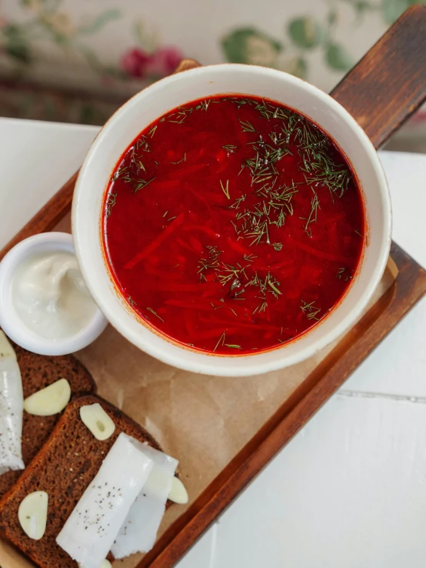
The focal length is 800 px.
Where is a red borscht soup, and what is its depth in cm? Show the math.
Pixel: (234, 224)
Opposite edges: (104, 228), (363, 219)
Size in pixels = √((363 - 104)² + (228 - 219)²) = 259 px
Real size ≈ 12.3 cm
Distance = focal length · real size / size in pixels = 800 · 12.3 / 259 = 38.0 cm
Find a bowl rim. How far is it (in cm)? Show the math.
Pixel: (224, 361)
Opposite edges: (228, 375), (261, 68)
Size in pixels = √((261 - 228)² + (375 - 68)²) = 309 px
Real size ≈ 14.1 cm
Distance = focal length · real size / size in pixels = 800 · 14.1 / 309 = 36.5 cm
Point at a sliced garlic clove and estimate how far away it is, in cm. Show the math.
Pixel: (34, 514)
Opposite edges: (33, 539), (36, 491)
Size in pixels = √((36 - 33)² + (539 - 491)²) = 48 px
Real size ≈ 2.8 cm
Distance = focal length · real size / size in pixels = 800 · 2.8 / 48 = 46.7 cm
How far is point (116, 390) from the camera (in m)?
0.460
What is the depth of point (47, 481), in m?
0.459
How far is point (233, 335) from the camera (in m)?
0.386
